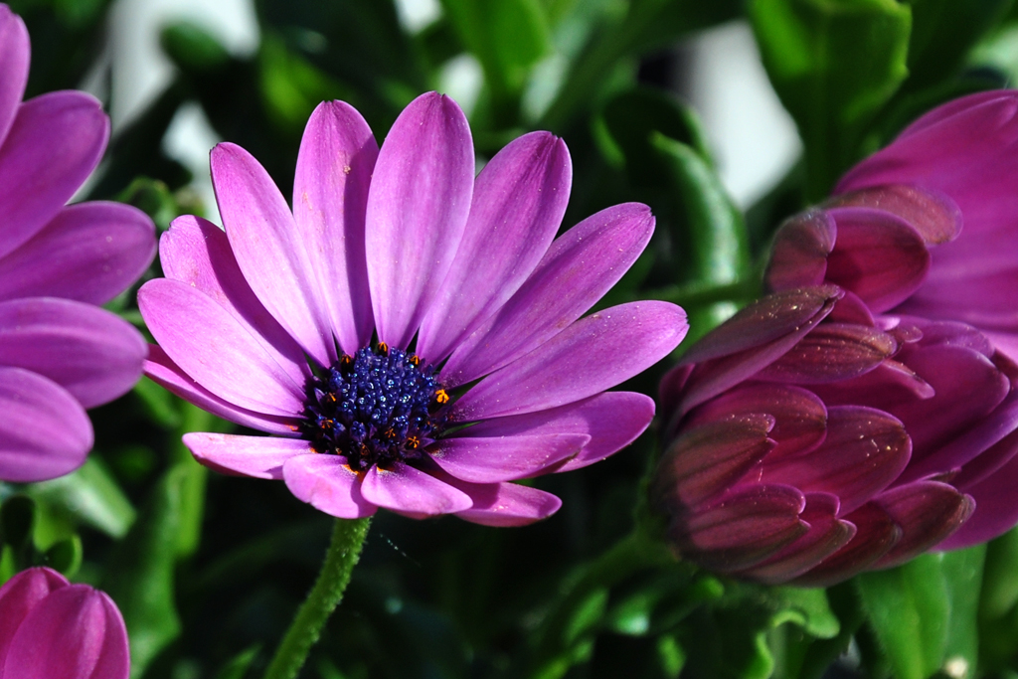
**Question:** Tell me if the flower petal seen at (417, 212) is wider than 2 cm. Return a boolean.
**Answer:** false

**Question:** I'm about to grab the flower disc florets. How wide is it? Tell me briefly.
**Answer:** It measures about 1.5 cm.

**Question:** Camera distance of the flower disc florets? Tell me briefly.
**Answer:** The camera is 16.9 cm from the flower disc florets.

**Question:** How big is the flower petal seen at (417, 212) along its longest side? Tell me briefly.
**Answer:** around 2.4 cm

